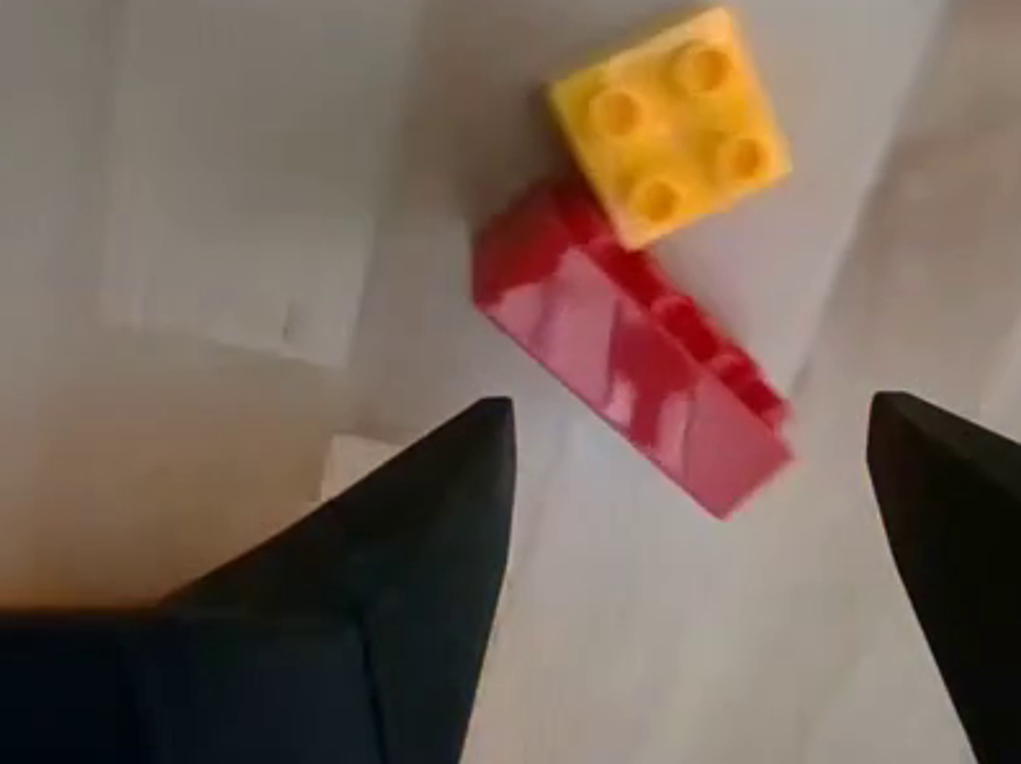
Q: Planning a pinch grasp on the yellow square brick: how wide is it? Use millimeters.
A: Around 32 millimeters across.
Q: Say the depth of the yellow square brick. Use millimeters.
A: It's 140 millimeters away.
